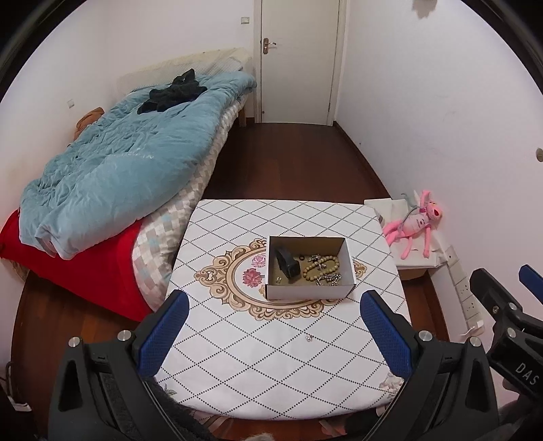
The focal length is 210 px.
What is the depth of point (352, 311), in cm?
40.5
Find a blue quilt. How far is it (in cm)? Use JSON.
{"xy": [129, 163], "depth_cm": 47.5}
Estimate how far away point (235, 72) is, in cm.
148.3
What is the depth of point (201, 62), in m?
1.476
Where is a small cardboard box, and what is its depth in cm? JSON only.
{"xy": [297, 288], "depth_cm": 38.1}
